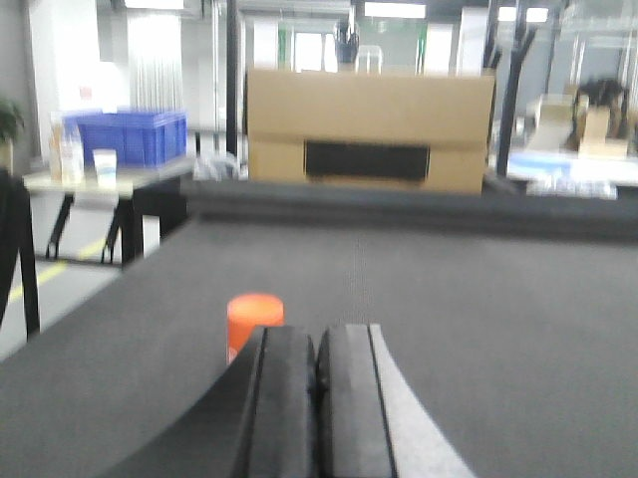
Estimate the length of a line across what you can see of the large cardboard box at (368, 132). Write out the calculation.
Real size ≈ 20.0 cm
Edge pixels: (367, 183), (371, 75)
Size in the image = √((371 − 367)² + (183 − 75)²) = 108 px
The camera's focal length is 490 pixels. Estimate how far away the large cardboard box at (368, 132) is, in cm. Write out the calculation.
Depth = focal length × real size ÷ size in the image = 490 × 20.0 ÷ 108 = 90.7 cm
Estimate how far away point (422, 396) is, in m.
0.417
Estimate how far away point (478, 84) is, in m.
0.901
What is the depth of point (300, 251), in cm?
79.0
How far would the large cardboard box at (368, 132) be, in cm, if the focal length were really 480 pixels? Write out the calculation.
Depth = focal length × real size ÷ size in the image = 480 × 20.0 ÷ 108 = 88.9 cm
